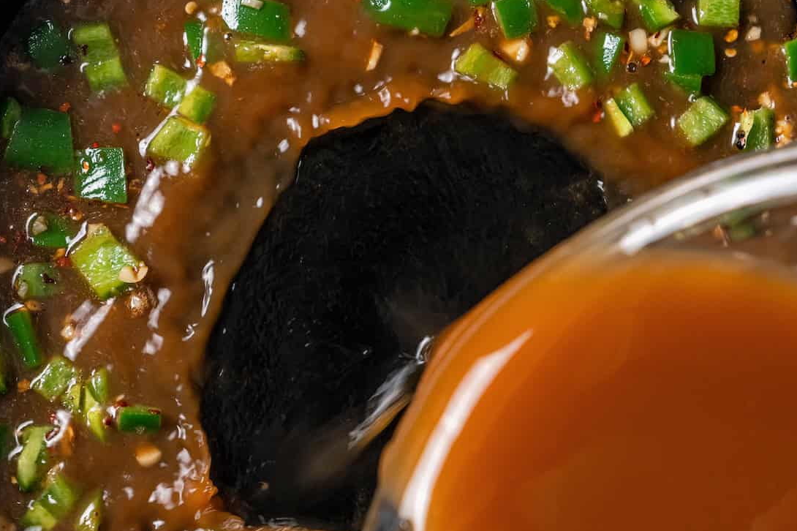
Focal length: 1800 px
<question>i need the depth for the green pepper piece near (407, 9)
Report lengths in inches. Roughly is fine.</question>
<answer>19 inches</answer>
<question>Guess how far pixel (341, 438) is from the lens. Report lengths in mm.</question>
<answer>506 millimeters</answer>
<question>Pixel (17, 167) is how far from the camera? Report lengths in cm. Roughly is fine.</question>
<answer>48 centimeters</answer>
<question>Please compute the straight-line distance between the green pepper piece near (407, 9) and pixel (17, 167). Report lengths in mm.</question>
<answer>113 millimeters</answer>
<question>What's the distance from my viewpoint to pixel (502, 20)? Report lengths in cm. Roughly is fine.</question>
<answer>48 centimeters</answer>
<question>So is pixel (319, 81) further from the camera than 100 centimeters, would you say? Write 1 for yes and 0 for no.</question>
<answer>0</answer>
